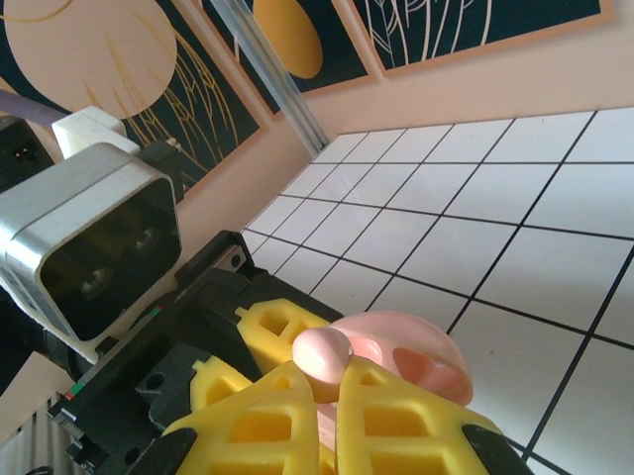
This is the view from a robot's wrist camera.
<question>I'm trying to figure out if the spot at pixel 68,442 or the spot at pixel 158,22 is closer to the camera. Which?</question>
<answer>The spot at pixel 68,442</answer>
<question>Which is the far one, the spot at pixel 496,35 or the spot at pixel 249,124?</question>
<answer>The spot at pixel 249,124</answer>
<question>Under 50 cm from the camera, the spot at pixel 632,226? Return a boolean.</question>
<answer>True</answer>
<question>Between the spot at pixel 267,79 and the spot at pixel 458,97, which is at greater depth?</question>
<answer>The spot at pixel 267,79</answer>
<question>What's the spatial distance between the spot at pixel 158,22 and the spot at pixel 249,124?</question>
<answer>24.3 cm</answer>
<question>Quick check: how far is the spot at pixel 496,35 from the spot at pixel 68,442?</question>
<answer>80.2 cm</answer>
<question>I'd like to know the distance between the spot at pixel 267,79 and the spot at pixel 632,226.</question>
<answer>70.2 cm</answer>
